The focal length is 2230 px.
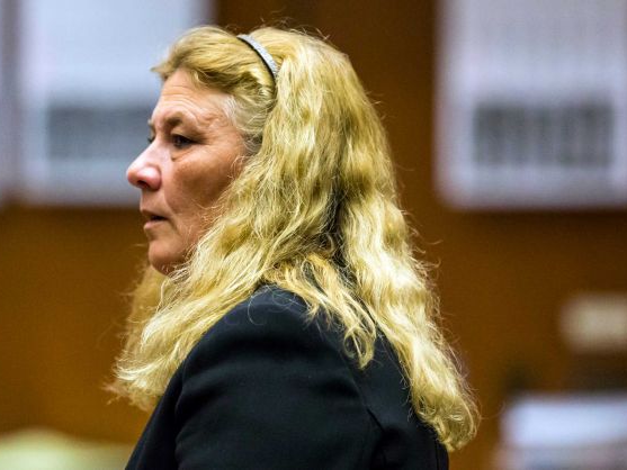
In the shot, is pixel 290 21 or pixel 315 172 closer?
pixel 315 172

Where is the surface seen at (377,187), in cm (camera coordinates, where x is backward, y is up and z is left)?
(-344, 7, -10)

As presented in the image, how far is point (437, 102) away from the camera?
34.1 ft

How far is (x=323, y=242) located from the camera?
3229 millimetres

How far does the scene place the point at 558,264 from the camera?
10545 millimetres

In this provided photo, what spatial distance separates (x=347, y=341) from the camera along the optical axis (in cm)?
281

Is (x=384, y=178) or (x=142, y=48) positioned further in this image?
(x=142, y=48)

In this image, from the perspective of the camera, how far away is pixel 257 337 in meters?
2.70

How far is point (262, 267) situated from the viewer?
308 cm

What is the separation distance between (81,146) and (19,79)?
423 mm

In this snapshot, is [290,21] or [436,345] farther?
[290,21]

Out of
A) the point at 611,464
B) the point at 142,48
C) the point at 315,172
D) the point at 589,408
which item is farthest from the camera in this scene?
the point at 142,48

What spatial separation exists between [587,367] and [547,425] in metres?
2.53

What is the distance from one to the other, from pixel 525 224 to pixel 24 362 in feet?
7.99

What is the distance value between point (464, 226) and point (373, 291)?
7.42 meters

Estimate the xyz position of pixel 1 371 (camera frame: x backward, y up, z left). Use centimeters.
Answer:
(-1034, -64, 145)

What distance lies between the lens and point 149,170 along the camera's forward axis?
3444 millimetres

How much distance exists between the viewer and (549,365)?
1043 centimetres

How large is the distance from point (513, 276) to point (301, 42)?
23.3ft

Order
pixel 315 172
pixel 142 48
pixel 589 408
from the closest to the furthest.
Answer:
pixel 315 172
pixel 589 408
pixel 142 48

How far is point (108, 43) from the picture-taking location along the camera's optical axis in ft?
33.0

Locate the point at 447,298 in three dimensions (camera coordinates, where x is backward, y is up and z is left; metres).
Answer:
(-10.51, -0.30, -0.63)

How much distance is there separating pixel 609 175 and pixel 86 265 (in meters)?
2.49
